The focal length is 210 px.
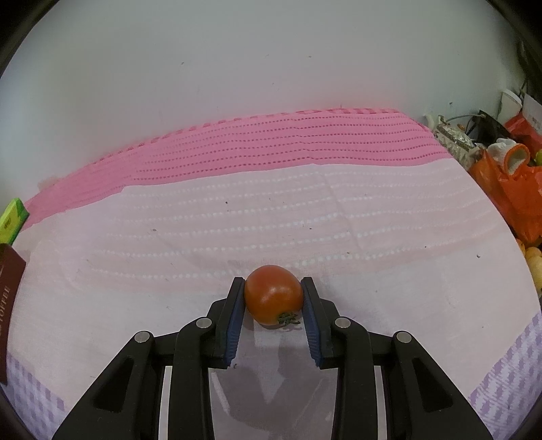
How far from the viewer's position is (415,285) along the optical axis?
119 millimetres

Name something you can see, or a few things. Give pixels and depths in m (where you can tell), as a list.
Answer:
- pale pink cloth [305, 220]: 0.163 m
- dark red booklet [8, 305]
- orange bag [508, 190]

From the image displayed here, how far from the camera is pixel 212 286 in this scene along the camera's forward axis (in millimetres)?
130

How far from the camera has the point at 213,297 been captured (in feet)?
0.410

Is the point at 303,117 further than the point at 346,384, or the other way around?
the point at 303,117

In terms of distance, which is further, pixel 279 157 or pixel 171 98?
pixel 171 98

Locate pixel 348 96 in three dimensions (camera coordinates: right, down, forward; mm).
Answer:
(133, -232, 293)

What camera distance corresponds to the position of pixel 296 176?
20.0 cm

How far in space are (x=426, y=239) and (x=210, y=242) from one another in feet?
0.593

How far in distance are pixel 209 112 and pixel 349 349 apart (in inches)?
13.86

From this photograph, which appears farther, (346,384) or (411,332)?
(411,332)

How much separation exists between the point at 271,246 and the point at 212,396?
0.353 ft

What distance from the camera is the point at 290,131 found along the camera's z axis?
10.24 inches

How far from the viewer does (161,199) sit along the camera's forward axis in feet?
0.627

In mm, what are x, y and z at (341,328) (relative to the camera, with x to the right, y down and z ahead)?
(28, 40, 74)

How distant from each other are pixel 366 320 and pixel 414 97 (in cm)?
43.8

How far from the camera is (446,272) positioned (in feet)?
0.400

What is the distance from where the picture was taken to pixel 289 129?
10.42 inches
